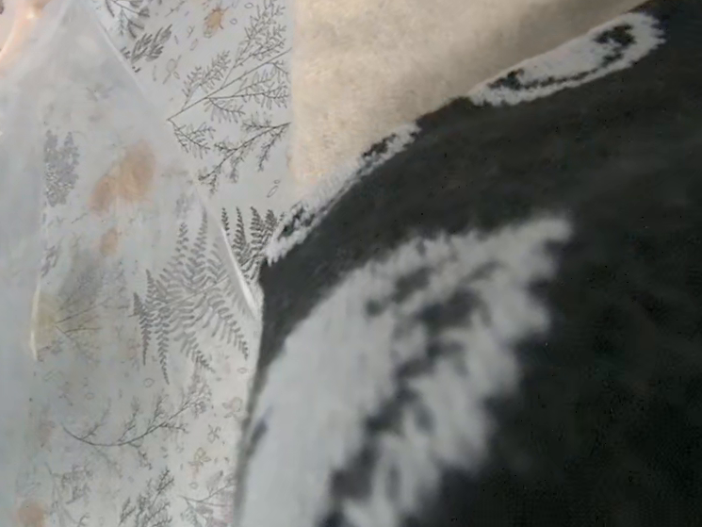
Query: distance camera the surface at column 178, row 123
Result: 44.7 cm
Query: Say the depth of the surface at column 204, row 281.
Result: 41.3 cm
Query: the surface at column 346, row 139 further from lens than the surface at column 60, row 352
(Y/N)
Result: N
Query: What depth would a depth sensor at the camera report for the surface at column 61, row 271?
Result: 50.7 cm
Query: Estimate the distance from the camera to the surface at column 73, row 326.
Result: 49.1 cm
Query: How far do you reckon the surface at column 178, row 123 is from the surface at column 204, row 281?
Result: 11.3 cm
Query: Not the pixel distance, the real one: how far is the surface at column 61, row 271 from the surface at column 60, row 352?
Result: 5.9 cm
